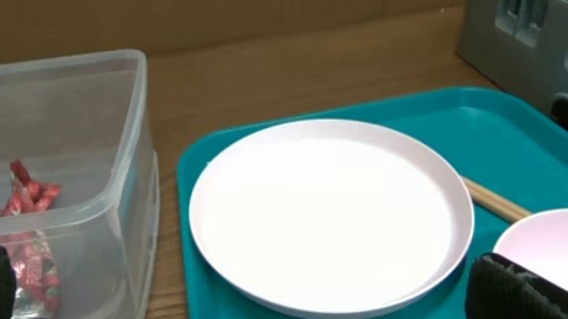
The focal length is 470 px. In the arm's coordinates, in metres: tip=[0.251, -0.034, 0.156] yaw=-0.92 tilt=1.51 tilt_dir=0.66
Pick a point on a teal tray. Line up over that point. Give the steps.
Teal tray: at (495, 139)
Where the gripper would land: below the image
Gap right in the image ≈ 0.198 m
Gap up in the image ≈ 0.260 m
Image right, in the arm's axes = (cos(yaw), sin(yaw)) = (cos(-0.92), sin(-0.92)) = (0.606, -0.796)
Image up, in the arm's axes = (-sin(yaw), cos(yaw)) = (0.796, 0.606)
Move = gap right · image right + gap up · image up = 0.198 · (0.606, -0.796) + 0.260 · (0.796, 0.606) = (0.327, 0.000) m
Goal = tip + move = (0.251, -0.034) + (0.327, 0.000) = (0.578, -0.034) m
Length of the move = √(0.327² + 0.000²) = 0.327 m
Lined up before moving (within 0.02 m)? 0.327 ≥ 0.02, so no
